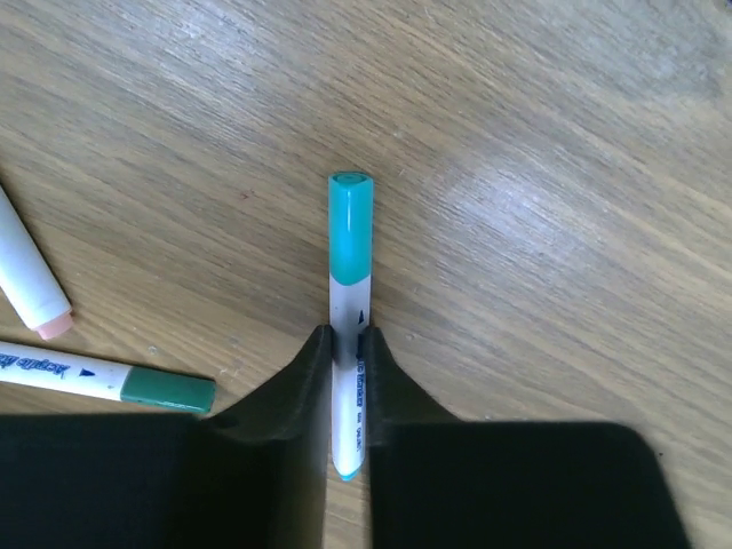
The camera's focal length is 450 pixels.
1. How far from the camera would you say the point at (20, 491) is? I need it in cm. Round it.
Close to 3 centimetres.
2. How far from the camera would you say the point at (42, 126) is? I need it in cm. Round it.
12 centimetres, roughly.
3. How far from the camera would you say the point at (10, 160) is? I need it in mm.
126 millimetres, roughly.
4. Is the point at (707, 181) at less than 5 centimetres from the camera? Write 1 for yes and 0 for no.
0
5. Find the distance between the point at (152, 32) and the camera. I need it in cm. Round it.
I'd estimate 11 centimetres.
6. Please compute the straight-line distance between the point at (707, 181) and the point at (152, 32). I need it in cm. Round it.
Approximately 15 centimetres.
